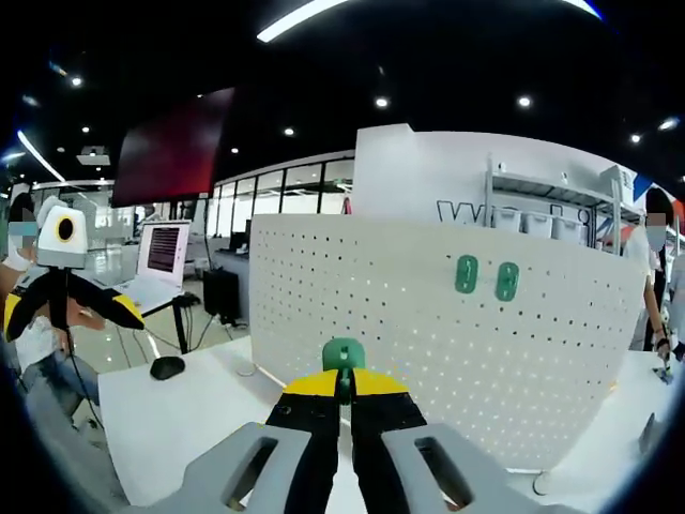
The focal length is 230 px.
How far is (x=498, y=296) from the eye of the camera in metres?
0.22

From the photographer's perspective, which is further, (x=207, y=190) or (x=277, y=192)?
(x=277, y=192)

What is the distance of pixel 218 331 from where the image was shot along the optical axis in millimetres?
2063

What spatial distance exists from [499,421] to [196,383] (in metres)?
0.58

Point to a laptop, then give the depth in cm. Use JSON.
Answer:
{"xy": [161, 252], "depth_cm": 62.1}

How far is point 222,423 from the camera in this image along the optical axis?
0.955 ft

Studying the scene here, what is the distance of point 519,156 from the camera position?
72.35 inches

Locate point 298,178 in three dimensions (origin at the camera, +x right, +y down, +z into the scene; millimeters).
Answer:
(-972, -1756, 4281)

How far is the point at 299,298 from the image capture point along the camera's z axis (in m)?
0.39

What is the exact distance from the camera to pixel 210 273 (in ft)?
7.41

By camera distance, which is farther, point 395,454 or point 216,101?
point 216,101

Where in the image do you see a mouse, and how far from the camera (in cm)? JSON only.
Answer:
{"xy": [166, 368], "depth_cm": 36.0}

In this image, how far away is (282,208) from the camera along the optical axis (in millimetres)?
4556

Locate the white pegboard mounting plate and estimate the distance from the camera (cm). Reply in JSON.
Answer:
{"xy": [451, 343], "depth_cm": 25.2}

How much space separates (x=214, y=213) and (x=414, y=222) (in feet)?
22.33

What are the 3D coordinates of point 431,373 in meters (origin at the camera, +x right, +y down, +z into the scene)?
(0.116, 0.147, 0.267)

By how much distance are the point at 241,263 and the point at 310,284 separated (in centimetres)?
226.5

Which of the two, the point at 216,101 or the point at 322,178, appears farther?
the point at 322,178

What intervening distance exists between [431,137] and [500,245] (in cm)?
283.5

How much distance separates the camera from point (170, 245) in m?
0.62
